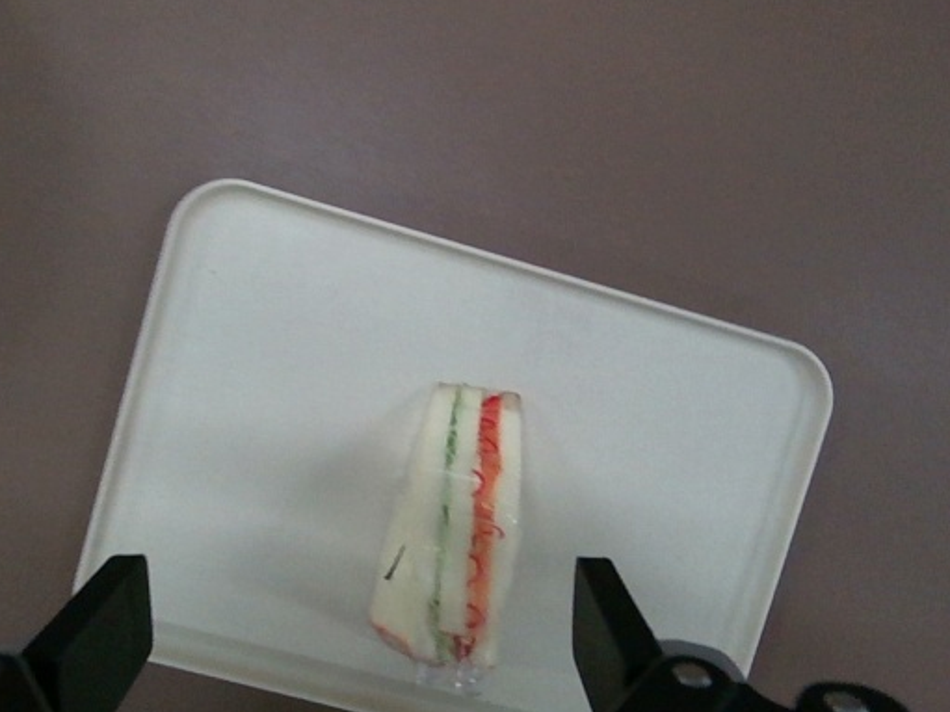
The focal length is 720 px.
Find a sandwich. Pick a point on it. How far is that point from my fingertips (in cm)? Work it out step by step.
Where the fingertips would meet: at (367, 567), depth: about 16.3 cm
Sandwich: at (458, 521), depth: about 34.5 cm
Forward = object depth - fingertip depth = 34.5 - 16.3 = 18.2 cm
Right of the fingertips: about 3.0 cm
Down from the fingertips: about 3.6 cm
Distance = sqrt(forward^2 + right^2 + down^2) = sqrt(18.2^2 + 3.0^2 + 3.6^2) = 18.8 cm
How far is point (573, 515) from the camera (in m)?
0.404
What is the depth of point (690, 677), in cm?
10.2
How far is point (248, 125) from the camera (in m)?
0.386
